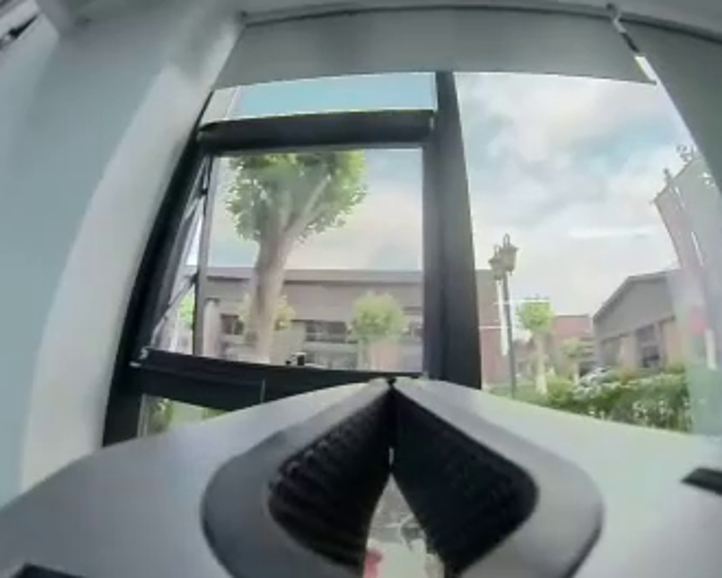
The estimated depth of the surface at [353, 178] from the camera is 39 inches.
Measured point to point, the surface at [353, 178] and the surface at [123, 401] are 37 inches apart.
The z-distance from the camera to the surface at [134, 244] is 34 inches.
The surface at [169, 349] appears at a camera distance of 37 inches.
The camera's distance to the surface at [195, 397] comes out to 32 inches.
The distance between the lens and the surface at [84, 171] is 29 inches.
As the crow flies, the surface at [195, 397] to the surface at [169, 355] is 5 inches.
